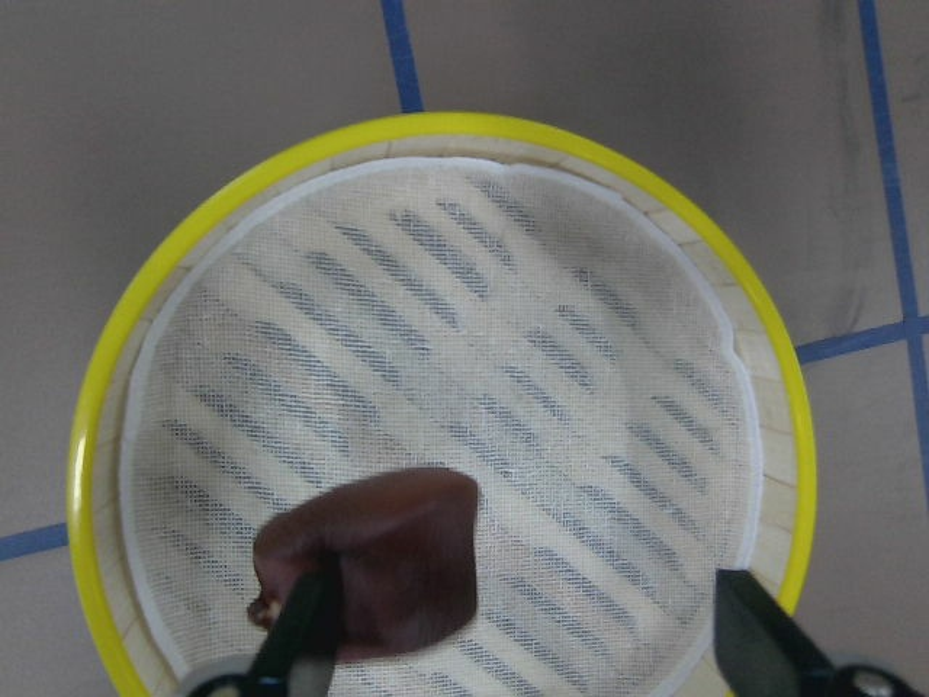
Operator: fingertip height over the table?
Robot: Approximately 0.154 meters.
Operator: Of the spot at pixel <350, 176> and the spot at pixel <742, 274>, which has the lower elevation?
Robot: The spot at pixel <350, 176>.
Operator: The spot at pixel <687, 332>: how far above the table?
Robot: Approximately 0.086 meters.
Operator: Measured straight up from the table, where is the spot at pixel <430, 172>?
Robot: Approximately 0.085 meters.
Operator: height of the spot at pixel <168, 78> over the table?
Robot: Approximately 0.000 meters.
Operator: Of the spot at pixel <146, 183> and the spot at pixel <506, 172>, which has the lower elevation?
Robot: The spot at pixel <146, 183>.
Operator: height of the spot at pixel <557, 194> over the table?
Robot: Approximately 0.089 meters.
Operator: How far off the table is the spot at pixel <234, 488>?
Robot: Approximately 0.080 meters.
